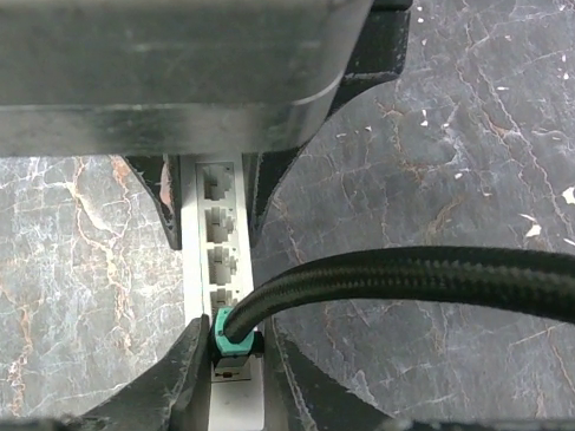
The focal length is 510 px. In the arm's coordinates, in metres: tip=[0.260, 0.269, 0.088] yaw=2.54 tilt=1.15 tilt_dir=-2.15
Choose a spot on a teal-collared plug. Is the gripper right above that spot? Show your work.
Teal-collared plug: at (233, 350)
Going straight down, the gripper lands at: (237, 327)
Offset right in the image ≈ 0.000 m
Offset up in the image ≈ -0.009 m
Image right, in the arm's axes = (cos(yaw), sin(yaw)) = (cos(2.54), sin(2.54)) = (-0.824, 0.566)
Image up, in the arm's axes = (-sin(yaw), cos(yaw)) = (-0.566, -0.824)
Move = offset right · image right + offset up · image up = 0.000 · (-0.824, 0.566) + (-0.009) · (-0.566, -0.824) = (0.005, 0.007) m
New position = tip + move = (0.260, 0.269) + (0.005, 0.007) = (0.265, 0.276) m
Distance to move = √(0.005² + 0.007²) = 0.009 m
Lined up (within 0.02 m)? 0.009 < 0.02, so yes
